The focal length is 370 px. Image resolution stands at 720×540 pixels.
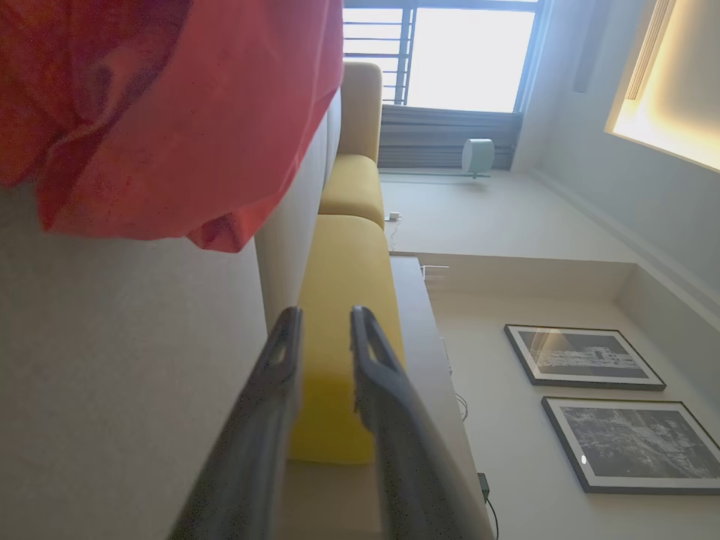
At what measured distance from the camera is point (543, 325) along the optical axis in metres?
2.117

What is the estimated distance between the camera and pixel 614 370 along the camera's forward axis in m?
1.794

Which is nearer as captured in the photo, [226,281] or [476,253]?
[226,281]

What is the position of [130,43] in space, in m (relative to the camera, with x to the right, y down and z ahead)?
(-0.059, -0.059, 0.089)

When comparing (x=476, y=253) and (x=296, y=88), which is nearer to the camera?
(x=296, y=88)

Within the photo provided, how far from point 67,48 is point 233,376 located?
314mm

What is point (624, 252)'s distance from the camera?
2383 mm

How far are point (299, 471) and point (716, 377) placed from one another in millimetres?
1939

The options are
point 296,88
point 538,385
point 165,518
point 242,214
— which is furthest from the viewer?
point 538,385

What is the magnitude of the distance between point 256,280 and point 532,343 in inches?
71.90

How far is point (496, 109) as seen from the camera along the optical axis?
3.834m

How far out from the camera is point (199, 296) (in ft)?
0.874

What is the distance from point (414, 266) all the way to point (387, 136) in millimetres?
2084

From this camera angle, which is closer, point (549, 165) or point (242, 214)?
point (242, 214)

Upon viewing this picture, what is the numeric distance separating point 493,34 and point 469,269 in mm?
2629

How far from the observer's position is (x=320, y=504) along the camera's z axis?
36.02 inches

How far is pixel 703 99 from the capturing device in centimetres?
243.0

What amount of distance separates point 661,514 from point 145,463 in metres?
1.711

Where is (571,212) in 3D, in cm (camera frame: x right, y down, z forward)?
(161.8, -43.9, 298.2)

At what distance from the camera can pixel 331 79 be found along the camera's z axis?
0.571 ft

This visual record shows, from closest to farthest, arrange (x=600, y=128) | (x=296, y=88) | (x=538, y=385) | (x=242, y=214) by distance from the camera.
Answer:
(x=296, y=88) < (x=242, y=214) < (x=538, y=385) < (x=600, y=128)

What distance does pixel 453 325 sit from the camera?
2058 mm

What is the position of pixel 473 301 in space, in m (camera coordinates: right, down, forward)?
(0.680, 0.191, 2.283)
